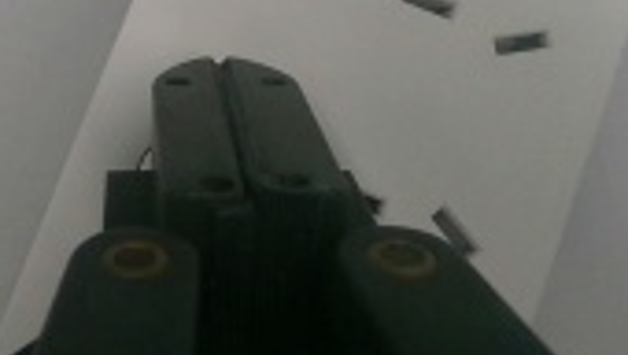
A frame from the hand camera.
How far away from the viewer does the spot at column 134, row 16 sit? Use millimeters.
The spot at column 134, row 16 appears at a camera distance of 108 mm.
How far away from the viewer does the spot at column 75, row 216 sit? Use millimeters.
The spot at column 75, row 216 appears at a camera distance of 89 mm.
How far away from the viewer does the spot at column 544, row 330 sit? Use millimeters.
The spot at column 544, row 330 appears at a camera distance of 157 mm.
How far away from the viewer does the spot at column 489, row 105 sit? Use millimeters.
The spot at column 489, row 105 appears at a camera distance of 119 mm.
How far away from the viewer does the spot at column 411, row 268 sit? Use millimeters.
The spot at column 411, row 268 appears at a camera distance of 72 mm.
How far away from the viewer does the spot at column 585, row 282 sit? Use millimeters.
The spot at column 585, row 282 appears at a camera distance of 159 mm.
